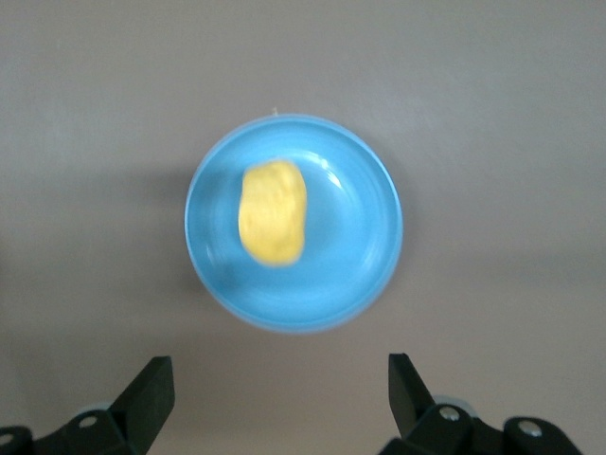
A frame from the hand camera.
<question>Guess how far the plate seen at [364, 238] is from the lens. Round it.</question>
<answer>13 in</answer>
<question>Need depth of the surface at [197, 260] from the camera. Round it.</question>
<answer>14 in</answer>
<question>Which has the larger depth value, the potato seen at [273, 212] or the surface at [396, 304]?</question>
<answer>the surface at [396, 304]</answer>
